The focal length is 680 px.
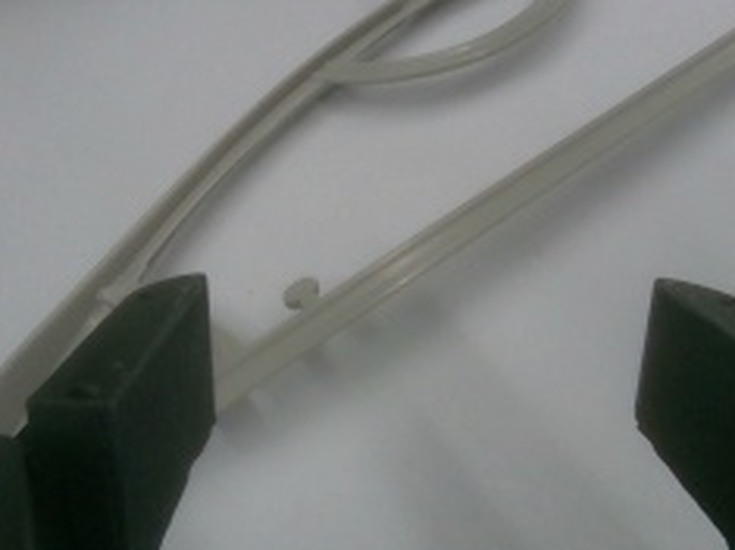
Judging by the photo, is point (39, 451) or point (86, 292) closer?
point (39, 451)

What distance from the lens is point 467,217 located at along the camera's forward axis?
188mm

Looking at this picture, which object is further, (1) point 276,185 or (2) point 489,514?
(1) point 276,185

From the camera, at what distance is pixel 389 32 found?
246 millimetres

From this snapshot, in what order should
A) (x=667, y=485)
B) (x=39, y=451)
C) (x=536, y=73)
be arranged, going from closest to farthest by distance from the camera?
1. (x=39, y=451)
2. (x=667, y=485)
3. (x=536, y=73)

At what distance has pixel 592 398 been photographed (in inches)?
6.87

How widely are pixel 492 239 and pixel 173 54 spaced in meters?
0.149

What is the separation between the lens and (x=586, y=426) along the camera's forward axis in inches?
6.73

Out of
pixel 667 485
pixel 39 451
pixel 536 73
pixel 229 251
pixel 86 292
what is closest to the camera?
pixel 39 451

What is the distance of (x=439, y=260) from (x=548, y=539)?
0.242 feet

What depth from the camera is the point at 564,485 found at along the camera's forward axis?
0.539 ft

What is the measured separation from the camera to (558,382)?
0.178m

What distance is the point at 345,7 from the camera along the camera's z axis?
0.873 ft

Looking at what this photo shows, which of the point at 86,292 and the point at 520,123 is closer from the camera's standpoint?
the point at 86,292

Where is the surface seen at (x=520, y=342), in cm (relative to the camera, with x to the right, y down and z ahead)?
(4.2, 1.8, 18.5)

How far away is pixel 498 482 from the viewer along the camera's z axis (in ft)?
0.547

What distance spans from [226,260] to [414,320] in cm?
6.2

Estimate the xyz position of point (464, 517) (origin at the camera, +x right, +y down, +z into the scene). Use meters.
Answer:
(0.023, 0.058, 0.164)

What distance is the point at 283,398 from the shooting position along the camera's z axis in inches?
7.30

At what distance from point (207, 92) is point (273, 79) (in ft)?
0.082

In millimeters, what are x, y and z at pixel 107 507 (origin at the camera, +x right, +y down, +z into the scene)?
(-25, 23, 66)

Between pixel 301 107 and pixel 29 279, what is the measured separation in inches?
4.18

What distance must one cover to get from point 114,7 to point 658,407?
275 millimetres
